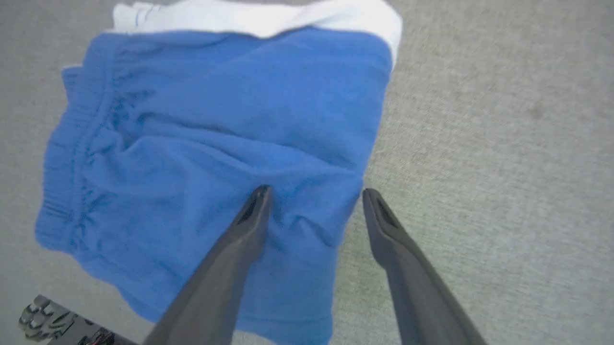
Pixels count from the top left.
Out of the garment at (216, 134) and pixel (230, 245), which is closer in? Pixel (230, 245).
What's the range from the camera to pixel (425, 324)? 56 mm.
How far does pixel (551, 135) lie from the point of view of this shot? 115 mm.
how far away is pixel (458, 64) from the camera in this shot 120 mm.
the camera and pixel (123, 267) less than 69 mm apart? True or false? False.
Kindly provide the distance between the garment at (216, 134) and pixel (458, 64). 129 mm.
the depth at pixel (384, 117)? 123 mm.
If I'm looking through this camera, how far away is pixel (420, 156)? 121 mm.
